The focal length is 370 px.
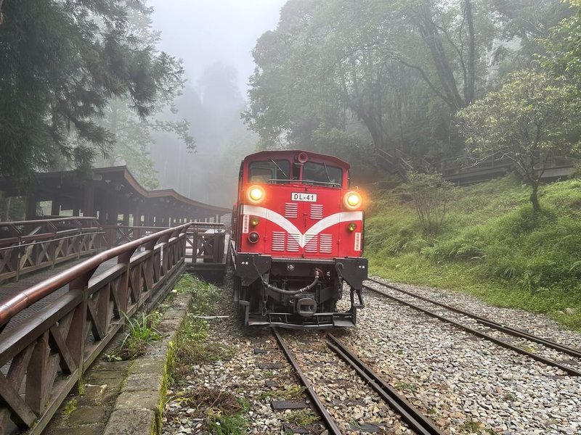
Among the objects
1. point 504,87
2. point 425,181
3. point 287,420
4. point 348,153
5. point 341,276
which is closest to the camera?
point 287,420

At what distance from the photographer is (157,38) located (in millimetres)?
40969

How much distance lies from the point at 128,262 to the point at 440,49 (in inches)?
863

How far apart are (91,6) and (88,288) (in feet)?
42.5

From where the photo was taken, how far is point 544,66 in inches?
382

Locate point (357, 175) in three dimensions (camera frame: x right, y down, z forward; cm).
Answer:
(470, -297, 2556)

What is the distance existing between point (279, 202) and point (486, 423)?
3887 mm

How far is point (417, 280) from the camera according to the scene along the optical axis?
11.2m

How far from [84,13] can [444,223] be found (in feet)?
49.3

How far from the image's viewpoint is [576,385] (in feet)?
14.0

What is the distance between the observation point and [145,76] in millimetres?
12617

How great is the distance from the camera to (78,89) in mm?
12125

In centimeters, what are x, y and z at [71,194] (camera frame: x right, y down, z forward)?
(-956, -100, 1597)

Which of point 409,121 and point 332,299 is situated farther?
point 409,121

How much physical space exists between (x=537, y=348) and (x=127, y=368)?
5728 millimetres

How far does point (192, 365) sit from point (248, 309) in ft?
4.79

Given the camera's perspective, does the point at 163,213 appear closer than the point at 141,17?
Yes

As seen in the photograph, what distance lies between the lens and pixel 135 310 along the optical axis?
4.34 metres

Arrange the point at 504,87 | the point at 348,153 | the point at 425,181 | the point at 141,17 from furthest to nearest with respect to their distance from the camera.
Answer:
the point at 141,17 > the point at 348,153 > the point at 425,181 > the point at 504,87

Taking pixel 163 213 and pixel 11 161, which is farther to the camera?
pixel 163 213

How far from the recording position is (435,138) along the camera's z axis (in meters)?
22.5

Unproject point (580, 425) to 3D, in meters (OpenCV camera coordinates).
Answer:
(2.69, 1.93, 3.40)

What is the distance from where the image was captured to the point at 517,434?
318 centimetres
